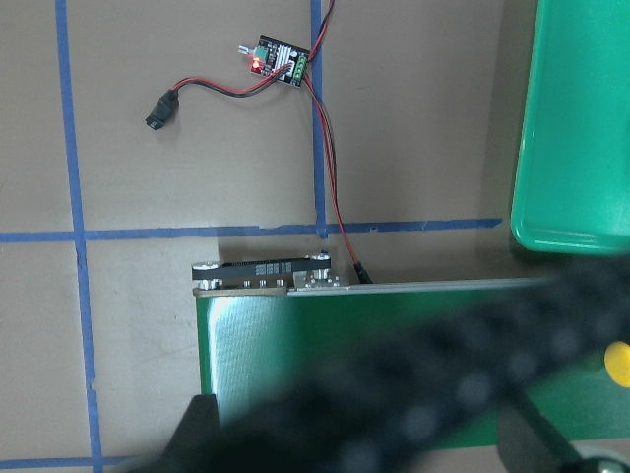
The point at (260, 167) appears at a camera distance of 452 mm.
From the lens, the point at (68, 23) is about 429 mm away.
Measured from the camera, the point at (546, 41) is 444 mm away.
